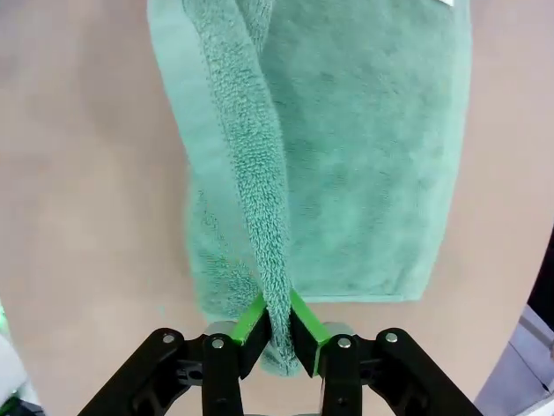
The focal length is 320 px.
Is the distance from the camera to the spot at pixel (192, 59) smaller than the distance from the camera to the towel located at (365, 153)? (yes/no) yes
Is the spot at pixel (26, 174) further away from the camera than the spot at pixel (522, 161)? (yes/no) no
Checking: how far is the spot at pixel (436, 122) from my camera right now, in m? 0.223
